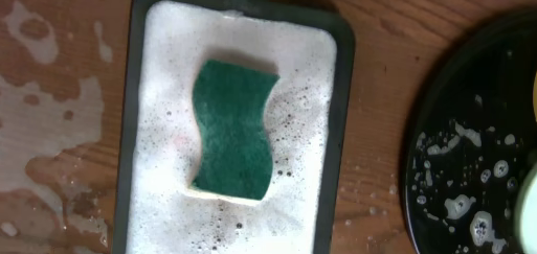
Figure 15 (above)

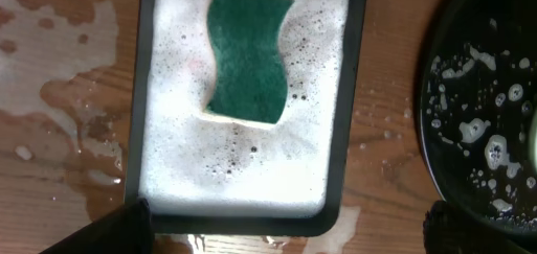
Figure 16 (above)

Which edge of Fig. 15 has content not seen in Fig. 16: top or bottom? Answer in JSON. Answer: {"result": "top"}
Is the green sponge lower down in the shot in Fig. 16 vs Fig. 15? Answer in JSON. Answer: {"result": "no"}
